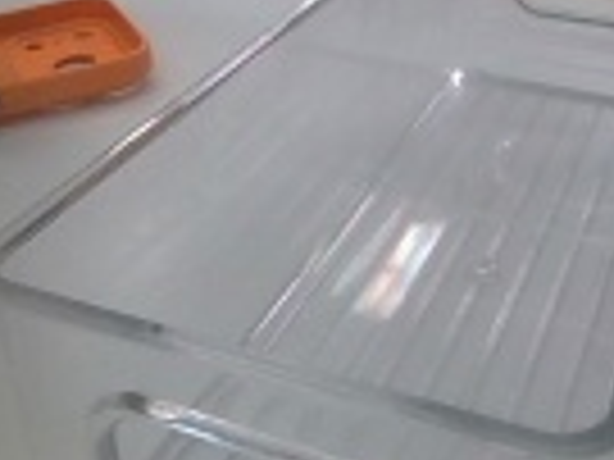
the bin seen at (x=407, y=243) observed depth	28 cm
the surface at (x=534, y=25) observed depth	36 cm
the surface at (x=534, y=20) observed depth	36 cm
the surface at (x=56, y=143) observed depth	34 cm
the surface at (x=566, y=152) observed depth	32 cm
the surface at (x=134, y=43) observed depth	38 cm
